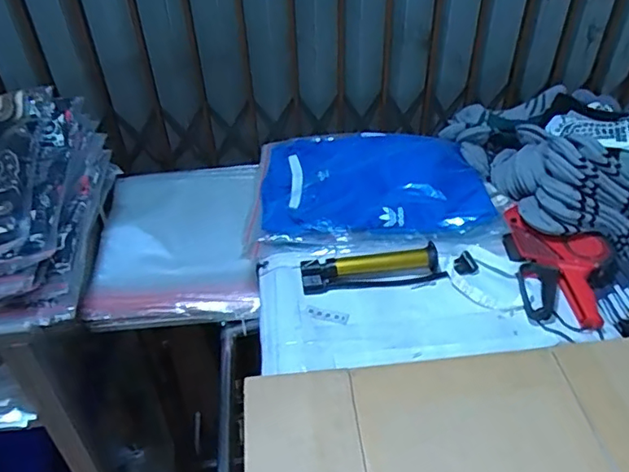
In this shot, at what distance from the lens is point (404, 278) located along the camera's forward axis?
801 mm

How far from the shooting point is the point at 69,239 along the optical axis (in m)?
0.758

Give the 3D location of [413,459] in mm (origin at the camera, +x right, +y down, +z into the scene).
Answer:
(105, 236, 585)

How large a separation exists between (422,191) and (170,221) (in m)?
0.507

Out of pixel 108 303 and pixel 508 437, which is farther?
pixel 108 303

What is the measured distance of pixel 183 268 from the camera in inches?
38.04

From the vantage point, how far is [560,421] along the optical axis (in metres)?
0.600

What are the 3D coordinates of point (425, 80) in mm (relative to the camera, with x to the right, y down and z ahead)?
(395, -552, 1962)

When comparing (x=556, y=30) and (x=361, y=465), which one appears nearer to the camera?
(x=361, y=465)

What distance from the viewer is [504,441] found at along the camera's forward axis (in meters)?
0.593

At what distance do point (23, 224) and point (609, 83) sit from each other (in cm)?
204.1

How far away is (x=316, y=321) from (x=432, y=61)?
143.2cm

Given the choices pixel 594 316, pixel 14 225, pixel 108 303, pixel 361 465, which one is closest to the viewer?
pixel 361 465

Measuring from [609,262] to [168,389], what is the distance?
0.969m

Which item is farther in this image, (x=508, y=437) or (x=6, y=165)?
(x=6, y=165)

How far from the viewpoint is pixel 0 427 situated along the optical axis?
0.785m

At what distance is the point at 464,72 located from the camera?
1.982 meters

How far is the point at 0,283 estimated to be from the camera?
63.9 cm

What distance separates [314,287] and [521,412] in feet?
1.027

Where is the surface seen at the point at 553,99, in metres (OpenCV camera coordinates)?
(0.444, -0.253, 1.024)

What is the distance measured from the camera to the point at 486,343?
71.5 centimetres

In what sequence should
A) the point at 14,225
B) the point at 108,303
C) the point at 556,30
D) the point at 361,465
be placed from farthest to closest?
the point at 556,30 > the point at 108,303 > the point at 14,225 > the point at 361,465

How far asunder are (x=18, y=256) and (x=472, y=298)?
0.575 metres
